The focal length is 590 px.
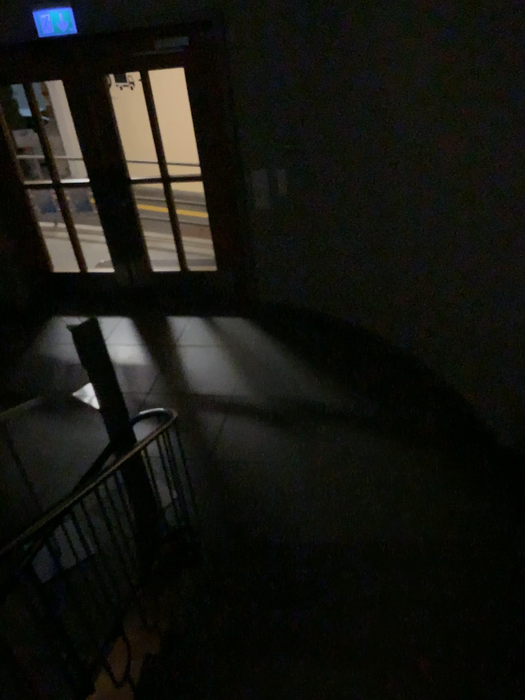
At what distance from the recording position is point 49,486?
12.7 ft

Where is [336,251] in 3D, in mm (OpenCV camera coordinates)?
(611, -740, 4785)

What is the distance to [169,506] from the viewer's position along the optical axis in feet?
11.4

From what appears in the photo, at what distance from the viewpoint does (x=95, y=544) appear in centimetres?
246

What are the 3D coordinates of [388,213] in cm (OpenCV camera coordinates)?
(90, -91, 414)

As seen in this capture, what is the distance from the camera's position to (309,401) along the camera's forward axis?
14.1 feet

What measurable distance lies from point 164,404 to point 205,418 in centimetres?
35

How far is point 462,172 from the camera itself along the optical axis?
338cm

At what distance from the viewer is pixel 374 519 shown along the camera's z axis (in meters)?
3.32

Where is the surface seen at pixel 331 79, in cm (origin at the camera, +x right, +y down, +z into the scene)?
(48, -180, 402)

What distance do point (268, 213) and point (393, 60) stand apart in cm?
172

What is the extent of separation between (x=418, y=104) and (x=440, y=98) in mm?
194

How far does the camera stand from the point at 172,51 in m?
4.58

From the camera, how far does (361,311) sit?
16.0ft

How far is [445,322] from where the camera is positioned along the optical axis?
3975 mm

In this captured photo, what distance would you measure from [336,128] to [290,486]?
8.20 ft

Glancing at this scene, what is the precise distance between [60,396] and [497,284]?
333 cm
